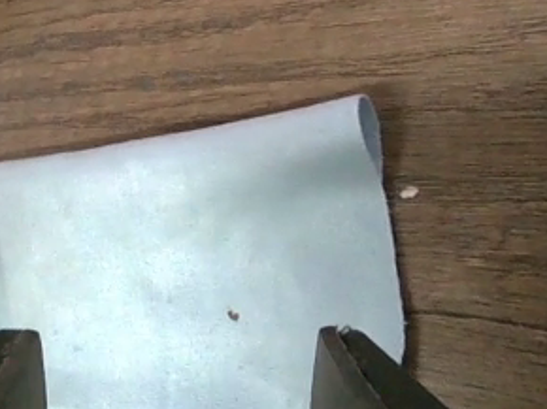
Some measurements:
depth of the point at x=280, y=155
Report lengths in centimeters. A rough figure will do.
In camera coordinates, the point at x=280, y=155 has a depth of 15 centimeters.
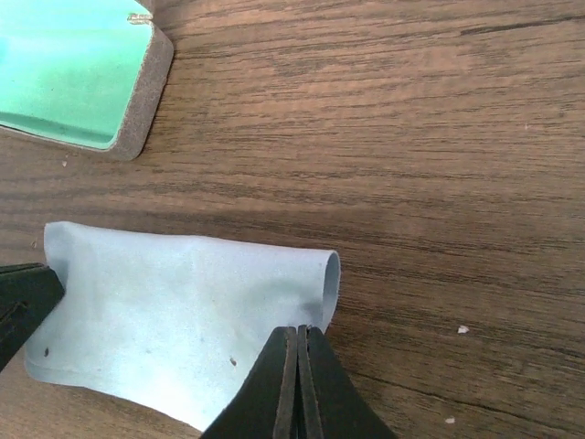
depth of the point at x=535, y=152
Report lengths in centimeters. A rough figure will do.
In camera coordinates, the point at x=535, y=152 has a depth of 11 centimeters.
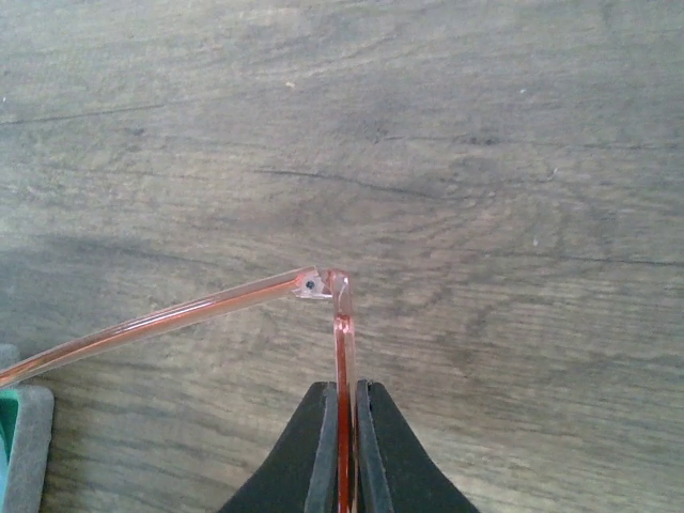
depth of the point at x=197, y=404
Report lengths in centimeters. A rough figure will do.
In camera coordinates, the point at x=197, y=404 has a depth of 17 centimeters.
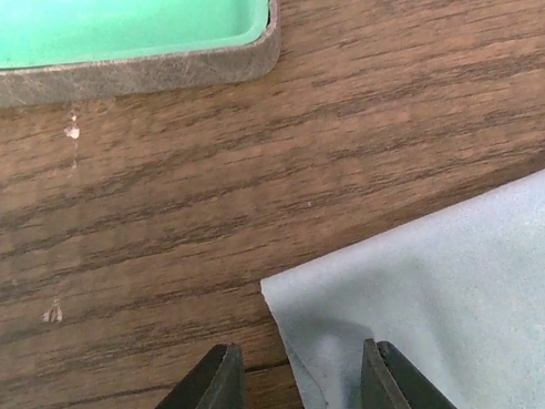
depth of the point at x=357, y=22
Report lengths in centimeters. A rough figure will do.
In camera coordinates, the point at x=357, y=22 has a depth of 12 centimeters.
